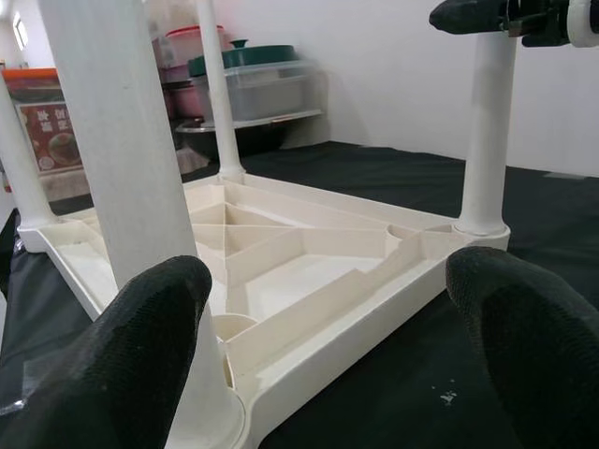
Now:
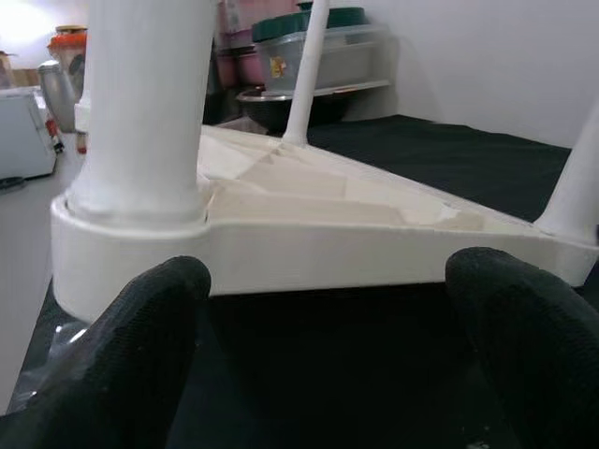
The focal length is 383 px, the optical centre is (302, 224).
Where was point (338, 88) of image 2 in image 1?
[275, 118]
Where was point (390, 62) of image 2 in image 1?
[321, 93]
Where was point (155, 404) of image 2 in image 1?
on the gripper
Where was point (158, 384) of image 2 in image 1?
on the gripper
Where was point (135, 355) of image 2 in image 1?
on the gripper
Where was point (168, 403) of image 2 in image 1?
on the gripper
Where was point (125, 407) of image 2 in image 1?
on the gripper
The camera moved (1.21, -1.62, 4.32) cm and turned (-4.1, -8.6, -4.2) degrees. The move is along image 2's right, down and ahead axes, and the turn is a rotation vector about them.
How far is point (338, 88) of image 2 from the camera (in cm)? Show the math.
In image 1: (275, 118)
Lens distortion: small
With the camera's turn undone = (275, 118) rotated by (4.1, 8.6, 4.2) degrees = (342, 88)
Parallax in x = 342 - 338 = 4 px, too small to triangulate
Depth by eye ≈ 94.8 cm
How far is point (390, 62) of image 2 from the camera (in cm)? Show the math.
In image 1: (321, 93)
Lens distortion: small
With the camera's turn undone = (321, 93) rotated by (4.1, 8.6, 4.2) degrees = (392, 62)
Parallax in x = 392 - 390 = 2 px, too small to triangulate
Depth by eye ≈ 100.5 cm
